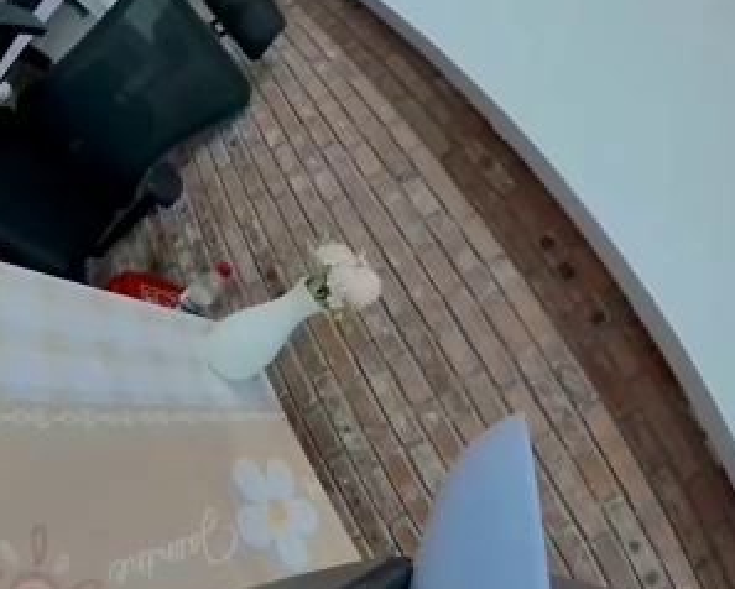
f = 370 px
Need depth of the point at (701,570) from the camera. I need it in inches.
18.0
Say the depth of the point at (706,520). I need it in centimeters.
49.4
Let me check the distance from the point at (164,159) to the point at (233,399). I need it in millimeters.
1147
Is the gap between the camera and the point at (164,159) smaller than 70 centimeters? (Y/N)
N
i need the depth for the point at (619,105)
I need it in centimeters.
68.7
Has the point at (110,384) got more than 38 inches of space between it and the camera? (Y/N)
N
